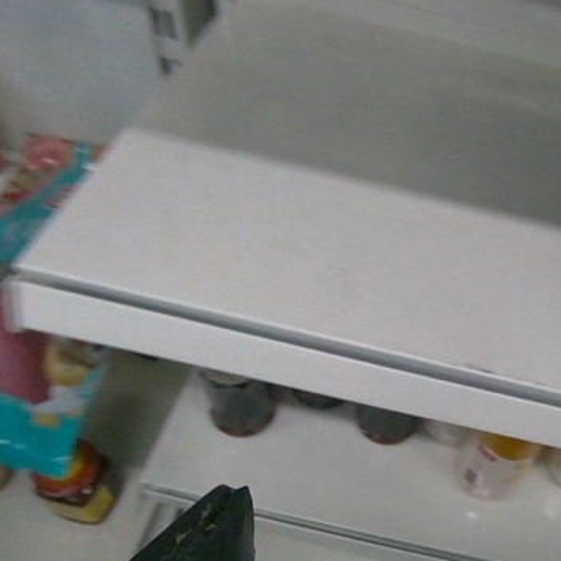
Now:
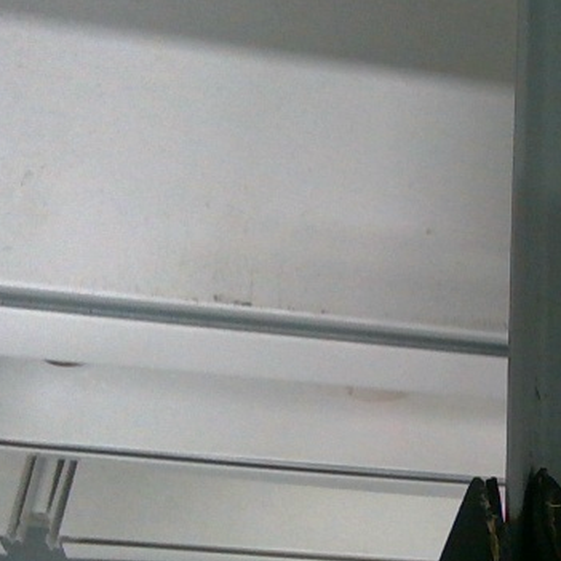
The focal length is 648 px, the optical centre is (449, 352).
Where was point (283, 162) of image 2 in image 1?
[509, 282]
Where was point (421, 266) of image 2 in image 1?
out of view
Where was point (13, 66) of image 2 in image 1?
[332, 204]
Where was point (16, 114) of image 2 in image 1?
[335, 233]
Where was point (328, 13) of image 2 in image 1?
[533, 191]
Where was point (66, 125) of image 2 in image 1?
[366, 243]
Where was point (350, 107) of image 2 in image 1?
[552, 252]
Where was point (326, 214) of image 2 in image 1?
[539, 320]
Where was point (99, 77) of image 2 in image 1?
[386, 216]
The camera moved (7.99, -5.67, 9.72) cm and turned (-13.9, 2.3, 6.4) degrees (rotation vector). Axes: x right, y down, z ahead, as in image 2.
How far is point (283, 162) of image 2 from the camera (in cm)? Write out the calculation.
Match in image 1: (509, 282)
Lens distortion: small
With the camera's turn undone = (509, 282) rotated by (13.9, -2.3, -6.4) degrees = (468, 111)
Shift in x = 468 − 283 = 185 px
Pixels from centre = 468 − 449 = 19 px
Depth = (focal length × move right − pixels from centre × move ahead) ÷ shift = (648 × 7.99 − 19 × 9.72) ÷ 185 = (5177.52 − 184.68) ÷ 185 = 4992.84 ÷ 185 = 27.0 cm
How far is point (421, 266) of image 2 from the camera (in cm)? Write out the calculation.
Match in image 1: out of view, so can't triangulate
Depth ≈ 25.9 cm
